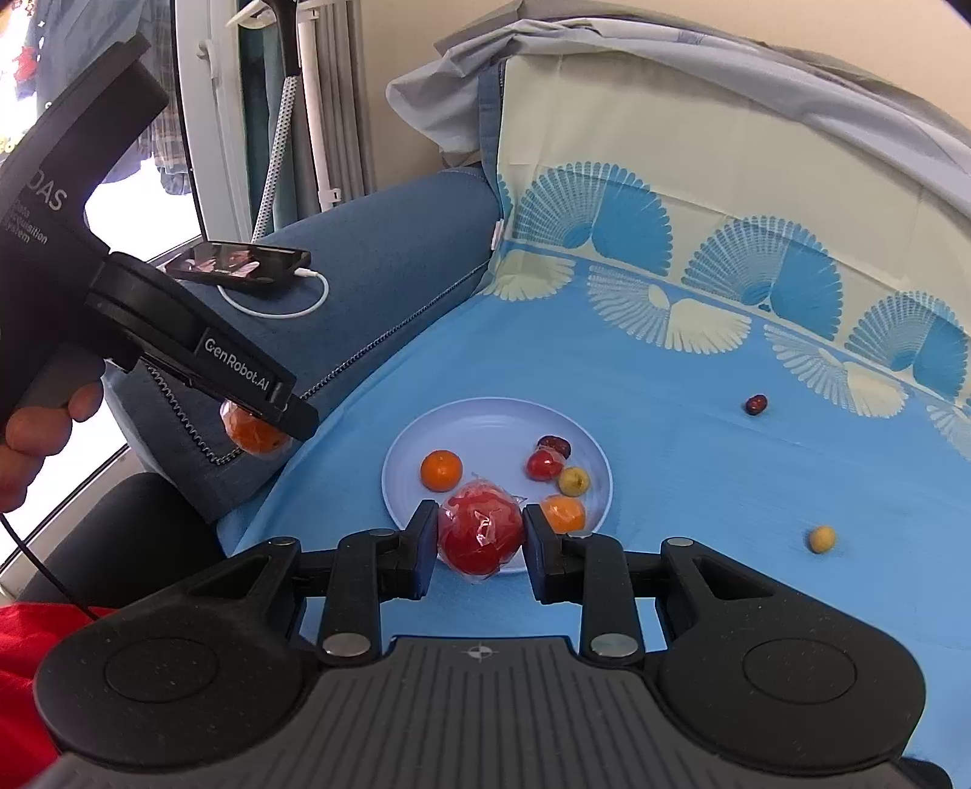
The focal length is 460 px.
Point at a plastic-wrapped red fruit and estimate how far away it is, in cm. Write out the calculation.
Location: (481, 535)
Edges: (445, 563), (511, 496)
Apparent size = √((511 − 445)² + (563 − 496)²) = 94 px
Physical size ≈ 2.7 cm
Distance = focal length × physical size ÷ apparent size = 460 × 2.7 ÷ 94 = 13.2 cm
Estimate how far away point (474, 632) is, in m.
0.293
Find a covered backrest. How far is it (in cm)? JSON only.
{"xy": [729, 182], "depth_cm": 54.3}
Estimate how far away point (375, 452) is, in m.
0.425
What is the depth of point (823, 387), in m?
0.500
